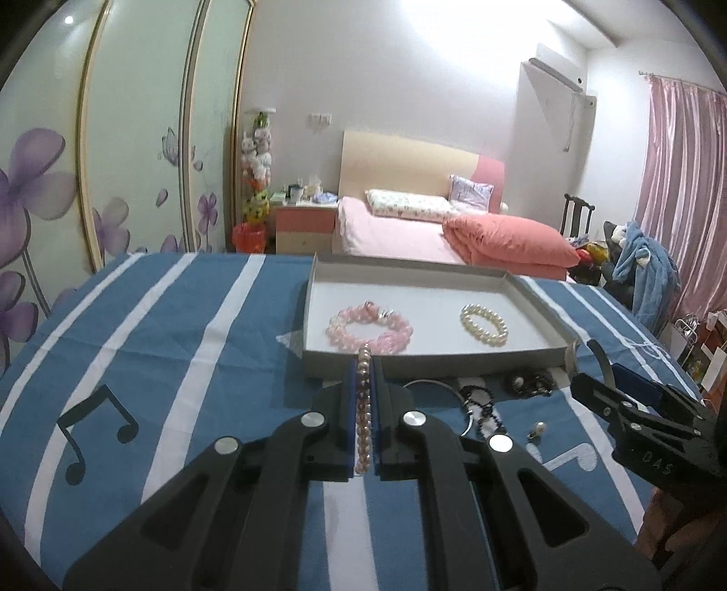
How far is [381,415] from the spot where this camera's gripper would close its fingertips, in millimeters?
54

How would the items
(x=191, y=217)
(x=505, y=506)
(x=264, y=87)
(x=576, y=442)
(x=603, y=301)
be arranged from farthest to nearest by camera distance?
(x=264, y=87)
(x=191, y=217)
(x=603, y=301)
(x=576, y=442)
(x=505, y=506)

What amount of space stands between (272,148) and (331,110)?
556mm

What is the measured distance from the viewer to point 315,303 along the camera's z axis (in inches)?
13.36

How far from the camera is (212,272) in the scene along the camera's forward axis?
0.375 m

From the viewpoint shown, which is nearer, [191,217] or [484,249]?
[484,249]

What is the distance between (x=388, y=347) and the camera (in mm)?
273

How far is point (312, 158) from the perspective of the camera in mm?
2001

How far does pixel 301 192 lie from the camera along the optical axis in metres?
1.950

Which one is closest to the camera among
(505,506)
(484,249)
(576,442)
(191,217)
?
(505,506)

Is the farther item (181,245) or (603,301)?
(181,245)

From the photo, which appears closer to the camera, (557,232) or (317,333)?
(317,333)

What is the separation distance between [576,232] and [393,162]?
73.98 inches

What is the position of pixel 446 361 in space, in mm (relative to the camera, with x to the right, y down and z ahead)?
(74, 58, 237)

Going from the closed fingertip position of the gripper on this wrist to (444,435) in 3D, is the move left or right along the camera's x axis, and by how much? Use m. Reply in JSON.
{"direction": "right", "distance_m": 0.022}

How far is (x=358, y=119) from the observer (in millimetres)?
1883

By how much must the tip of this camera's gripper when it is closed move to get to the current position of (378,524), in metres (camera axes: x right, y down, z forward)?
(0.010, 0.109, 0.002)

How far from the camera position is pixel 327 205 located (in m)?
1.892

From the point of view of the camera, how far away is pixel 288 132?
1.860 meters

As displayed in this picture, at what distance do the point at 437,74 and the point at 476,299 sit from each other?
90.86 inches

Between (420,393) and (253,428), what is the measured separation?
0.476 feet

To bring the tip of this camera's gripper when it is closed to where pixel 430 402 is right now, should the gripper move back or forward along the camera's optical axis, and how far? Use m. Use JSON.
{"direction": "forward", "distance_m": 0.098}

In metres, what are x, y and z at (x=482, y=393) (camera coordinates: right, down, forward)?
(0.115, 0.093, 0.239)

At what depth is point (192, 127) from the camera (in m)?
1.109

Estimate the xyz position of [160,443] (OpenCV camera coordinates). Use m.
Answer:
(-0.154, 0.111, 0.148)

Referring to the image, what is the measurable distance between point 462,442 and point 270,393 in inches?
7.36

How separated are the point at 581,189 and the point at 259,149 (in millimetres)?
3224
